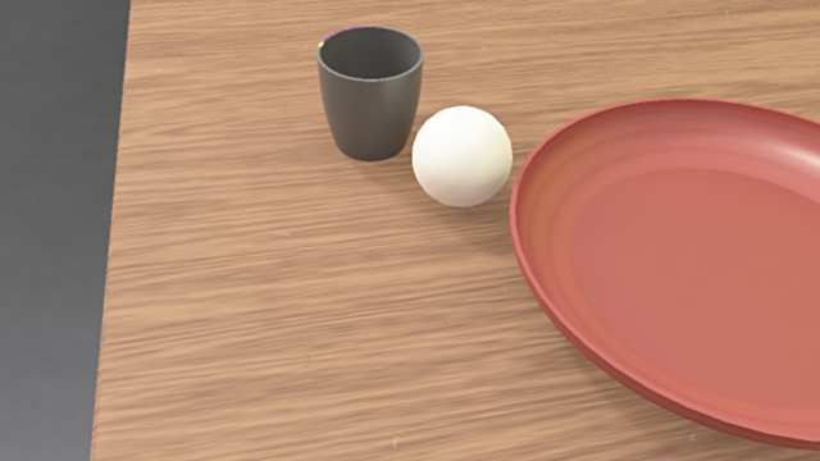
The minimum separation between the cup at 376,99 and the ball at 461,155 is 13 millimeters.
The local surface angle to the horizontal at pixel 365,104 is 87°.
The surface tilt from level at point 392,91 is 89°.
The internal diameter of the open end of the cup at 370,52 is 45 millimeters.
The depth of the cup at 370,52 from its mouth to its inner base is 44 millimeters.
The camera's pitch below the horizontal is 43°.
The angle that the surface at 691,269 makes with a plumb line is 90°.
